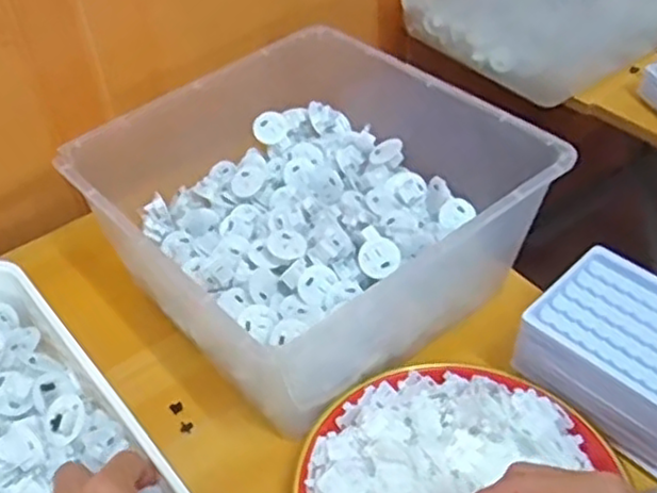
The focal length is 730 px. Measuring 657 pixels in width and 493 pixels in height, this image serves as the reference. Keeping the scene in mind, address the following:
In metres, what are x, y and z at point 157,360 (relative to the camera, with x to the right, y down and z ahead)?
(-0.148, 0.098, 0.613)

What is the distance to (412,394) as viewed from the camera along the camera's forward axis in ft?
1.775

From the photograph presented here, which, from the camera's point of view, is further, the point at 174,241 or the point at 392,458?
the point at 174,241

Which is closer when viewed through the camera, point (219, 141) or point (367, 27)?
point (219, 141)

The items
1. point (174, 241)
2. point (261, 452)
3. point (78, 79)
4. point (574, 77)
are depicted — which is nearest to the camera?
point (261, 452)

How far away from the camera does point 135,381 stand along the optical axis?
0.596 m

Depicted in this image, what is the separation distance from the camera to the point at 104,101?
0.761 m

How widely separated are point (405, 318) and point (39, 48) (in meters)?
0.427

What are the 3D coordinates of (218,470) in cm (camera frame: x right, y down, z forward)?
(-8.3, 16.9, 53.6)

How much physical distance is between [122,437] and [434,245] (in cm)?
29.9

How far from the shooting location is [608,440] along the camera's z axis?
53.4 cm

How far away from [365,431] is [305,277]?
0.444ft

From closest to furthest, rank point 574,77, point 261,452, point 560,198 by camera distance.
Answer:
point 261,452 < point 574,77 < point 560,198

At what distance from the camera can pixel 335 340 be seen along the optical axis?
21.90 inches

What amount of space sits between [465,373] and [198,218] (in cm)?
27.7

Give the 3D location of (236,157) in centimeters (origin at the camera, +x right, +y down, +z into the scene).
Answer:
(-9.0, -8.6, 70.8)

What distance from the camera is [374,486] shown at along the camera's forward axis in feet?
1.574

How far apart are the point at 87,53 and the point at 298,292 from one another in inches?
13.53

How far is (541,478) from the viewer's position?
359 millimetres

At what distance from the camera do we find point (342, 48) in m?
0.702

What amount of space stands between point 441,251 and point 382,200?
3.06 inches

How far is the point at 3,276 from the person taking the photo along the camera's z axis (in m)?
0.530

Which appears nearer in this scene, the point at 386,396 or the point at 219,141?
the point at 386,396
